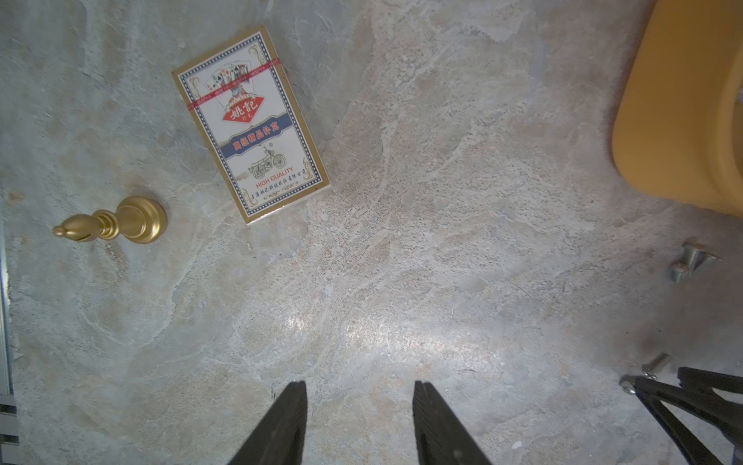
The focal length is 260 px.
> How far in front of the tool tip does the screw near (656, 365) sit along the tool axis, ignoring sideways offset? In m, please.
0.078
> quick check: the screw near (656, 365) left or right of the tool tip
right
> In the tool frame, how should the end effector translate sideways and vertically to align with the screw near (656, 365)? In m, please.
0.230 right, 0.086 down
